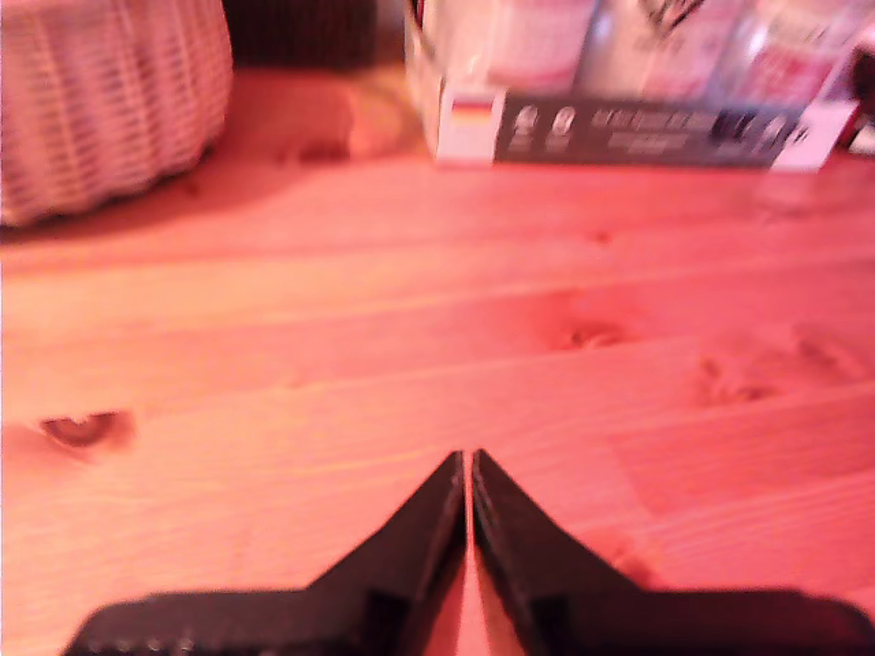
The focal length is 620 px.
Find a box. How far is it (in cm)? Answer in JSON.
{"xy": [475, 123], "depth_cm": 40.9}
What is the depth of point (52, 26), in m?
0.274
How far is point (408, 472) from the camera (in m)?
0.256
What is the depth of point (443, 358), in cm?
30.2
